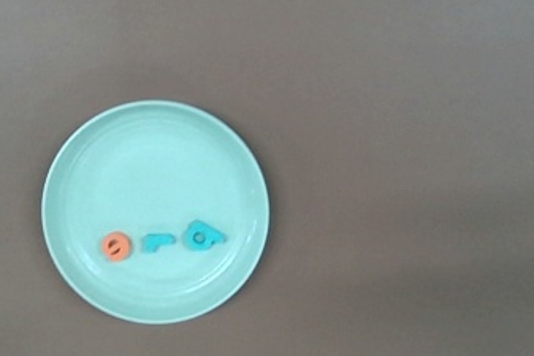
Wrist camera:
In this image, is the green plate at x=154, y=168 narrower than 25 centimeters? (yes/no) Yes.
